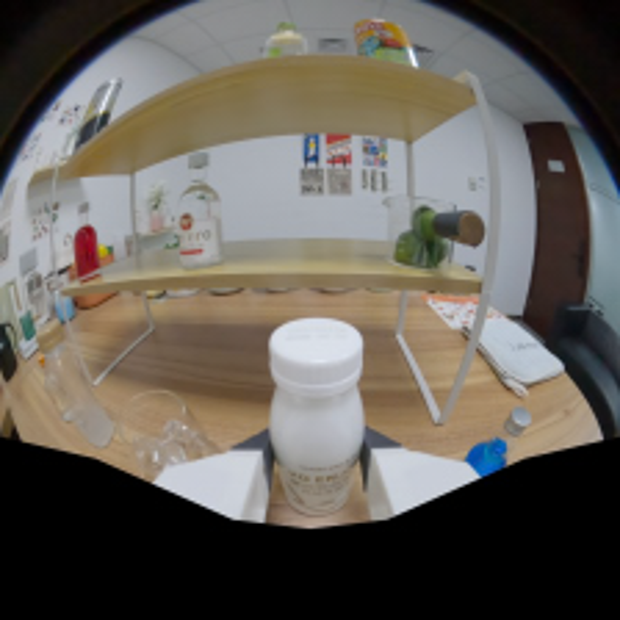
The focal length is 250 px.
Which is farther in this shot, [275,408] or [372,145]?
[372,145]

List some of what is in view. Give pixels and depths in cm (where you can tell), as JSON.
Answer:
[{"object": "white screw cap", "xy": [316, 352], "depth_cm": 8.0}, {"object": "wooden counter", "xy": [228, 363], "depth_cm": 33.0}, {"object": "small white bottle", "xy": [316, 416], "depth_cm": 8.4}, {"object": "two-tier shelf", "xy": [278, 98]}, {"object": "round-bodied bottle", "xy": [197, 228], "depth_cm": 16.5}, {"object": "green bottle", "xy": [433, 239], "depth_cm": 15.3}]

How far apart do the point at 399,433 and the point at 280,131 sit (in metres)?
0.392

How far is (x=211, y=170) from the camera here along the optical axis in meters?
1.707

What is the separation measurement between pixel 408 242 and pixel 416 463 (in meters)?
0.148

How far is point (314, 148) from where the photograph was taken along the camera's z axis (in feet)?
5.321

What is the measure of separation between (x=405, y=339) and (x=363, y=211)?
1.687m

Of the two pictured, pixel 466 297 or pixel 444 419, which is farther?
pixel 466 297

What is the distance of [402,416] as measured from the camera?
23.4 cm

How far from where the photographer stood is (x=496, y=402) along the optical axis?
0.225 meters

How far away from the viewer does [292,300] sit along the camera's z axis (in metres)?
0.564

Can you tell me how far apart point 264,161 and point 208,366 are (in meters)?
1.903

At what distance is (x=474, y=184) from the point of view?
159.8cm

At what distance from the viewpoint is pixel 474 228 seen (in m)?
0.104

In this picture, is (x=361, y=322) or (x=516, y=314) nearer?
(x=361, y=322)

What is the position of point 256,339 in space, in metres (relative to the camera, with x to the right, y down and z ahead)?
(-0.090, 0.046, 0.396)

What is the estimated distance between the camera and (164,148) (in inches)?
8.95

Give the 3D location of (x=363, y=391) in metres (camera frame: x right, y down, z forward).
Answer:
(0.065, 0.097, 0.276)
